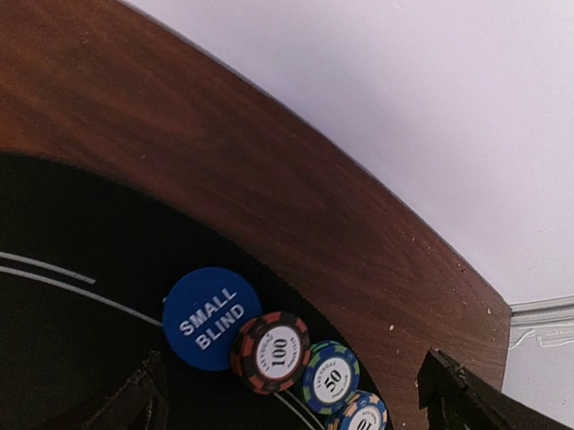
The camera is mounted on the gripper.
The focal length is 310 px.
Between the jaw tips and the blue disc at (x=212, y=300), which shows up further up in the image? The blue disc at (x=212, y=300).
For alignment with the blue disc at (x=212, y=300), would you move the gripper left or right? Left.
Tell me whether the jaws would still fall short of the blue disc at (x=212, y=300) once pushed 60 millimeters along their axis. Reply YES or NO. NO.
